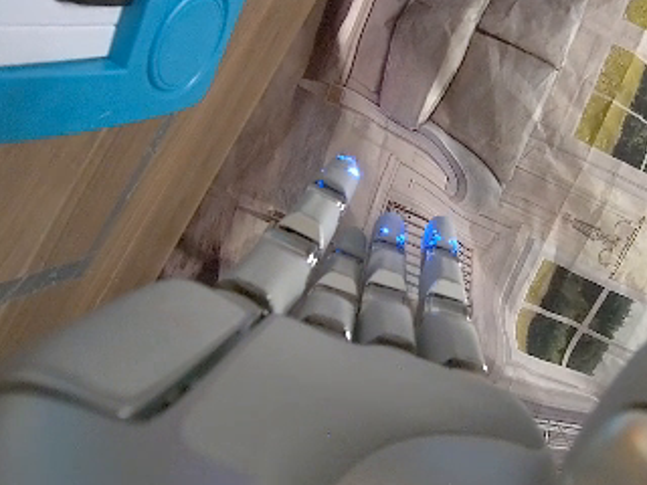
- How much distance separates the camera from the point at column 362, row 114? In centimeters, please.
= 64.6
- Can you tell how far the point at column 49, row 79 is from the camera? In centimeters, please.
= 21.5
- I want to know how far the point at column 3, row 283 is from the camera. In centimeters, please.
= 36.5
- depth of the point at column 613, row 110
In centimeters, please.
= 61.9
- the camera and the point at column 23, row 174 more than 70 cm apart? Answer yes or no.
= no
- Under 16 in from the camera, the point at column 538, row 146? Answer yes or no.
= no
